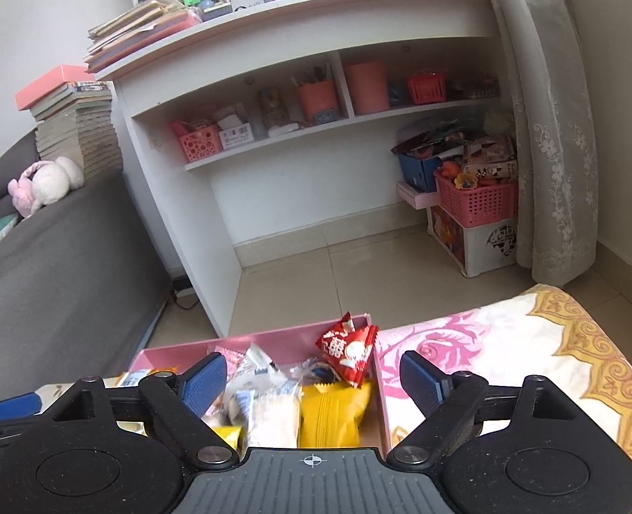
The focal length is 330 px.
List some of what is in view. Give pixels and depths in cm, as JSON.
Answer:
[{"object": "pink box", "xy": [268, 340], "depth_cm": 30.8}]

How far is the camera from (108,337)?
711 millimetres

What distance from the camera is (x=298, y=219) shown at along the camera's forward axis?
1.182 metres

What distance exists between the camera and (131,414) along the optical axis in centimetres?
7.6

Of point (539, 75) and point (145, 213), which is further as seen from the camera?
point (145, 213)

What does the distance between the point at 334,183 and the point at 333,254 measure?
0.807 feet

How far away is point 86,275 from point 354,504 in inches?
33.77

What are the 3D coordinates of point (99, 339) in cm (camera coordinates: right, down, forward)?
(-52.8, 19.5, 67.8)

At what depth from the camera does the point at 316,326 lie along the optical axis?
0.986ft

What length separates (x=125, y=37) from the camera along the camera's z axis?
1.469 ft

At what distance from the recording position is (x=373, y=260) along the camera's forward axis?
1073 mm

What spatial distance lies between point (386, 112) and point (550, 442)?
907 millimetres

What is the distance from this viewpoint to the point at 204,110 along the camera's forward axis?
88.9 cm

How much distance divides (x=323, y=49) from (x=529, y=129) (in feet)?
1.438

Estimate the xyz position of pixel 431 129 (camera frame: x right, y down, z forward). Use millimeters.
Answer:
(363, -405, 960)

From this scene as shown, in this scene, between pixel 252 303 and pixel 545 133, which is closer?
pixel 545 133

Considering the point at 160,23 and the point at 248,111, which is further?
the point at 248,111

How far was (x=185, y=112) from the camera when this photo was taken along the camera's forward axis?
2.832ft
